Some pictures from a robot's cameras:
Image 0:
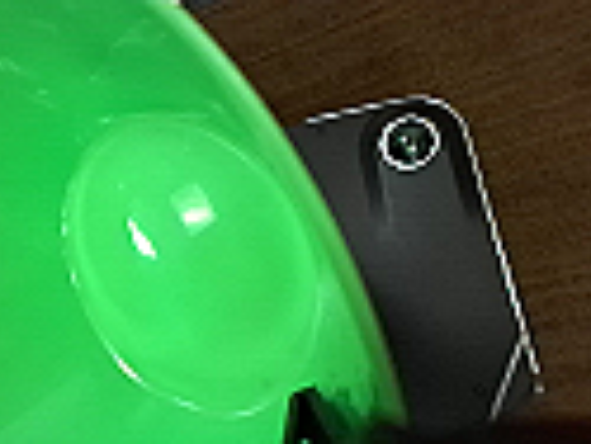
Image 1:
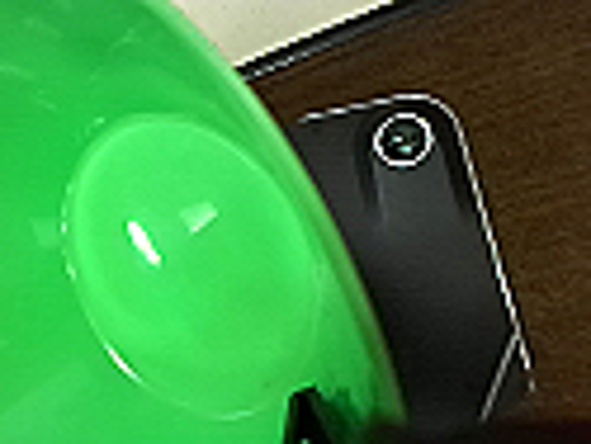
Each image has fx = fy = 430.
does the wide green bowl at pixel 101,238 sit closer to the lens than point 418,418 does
Yes
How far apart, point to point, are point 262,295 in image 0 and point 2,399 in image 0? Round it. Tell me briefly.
Looks like 11 cm.
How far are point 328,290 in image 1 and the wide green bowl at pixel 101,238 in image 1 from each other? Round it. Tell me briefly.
Close to 10 cm.
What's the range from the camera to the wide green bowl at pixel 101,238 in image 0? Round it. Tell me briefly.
Roughly 17 cm.
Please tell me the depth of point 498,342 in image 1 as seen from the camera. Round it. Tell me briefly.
About 38 cm.
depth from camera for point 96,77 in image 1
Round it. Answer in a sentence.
It's about 15 cm away.
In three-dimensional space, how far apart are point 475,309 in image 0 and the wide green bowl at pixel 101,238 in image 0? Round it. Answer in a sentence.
They're about 34 cm apart.
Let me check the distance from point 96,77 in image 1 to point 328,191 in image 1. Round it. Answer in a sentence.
That's roughly 33 cm.
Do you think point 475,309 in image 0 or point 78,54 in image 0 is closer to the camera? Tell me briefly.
Point 78,54 in image 0, by the look of it.
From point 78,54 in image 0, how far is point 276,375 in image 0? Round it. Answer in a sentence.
It's about 13 cm.
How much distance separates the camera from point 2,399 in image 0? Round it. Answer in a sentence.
Its depth is about 16 cm.
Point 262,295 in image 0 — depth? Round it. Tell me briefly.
16 cm from the camera.
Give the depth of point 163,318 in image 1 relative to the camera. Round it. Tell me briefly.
About 17 cm.
